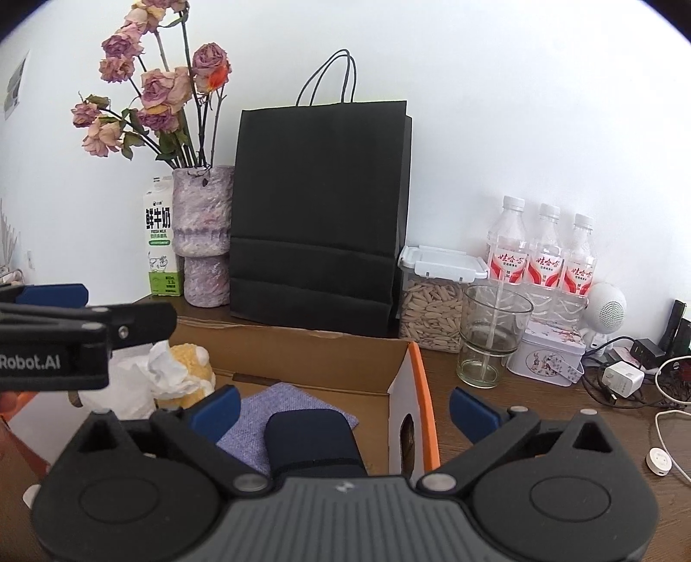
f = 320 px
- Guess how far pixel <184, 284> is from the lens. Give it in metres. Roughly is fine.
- ~0.54 m.
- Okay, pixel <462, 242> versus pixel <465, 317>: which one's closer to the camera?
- Pixel <465, 317>.
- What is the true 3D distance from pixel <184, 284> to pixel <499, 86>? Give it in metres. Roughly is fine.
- ~0.64 m.
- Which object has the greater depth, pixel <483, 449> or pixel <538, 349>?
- Pixel <538, 349>.
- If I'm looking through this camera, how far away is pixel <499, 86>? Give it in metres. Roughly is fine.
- ~0.37 m.
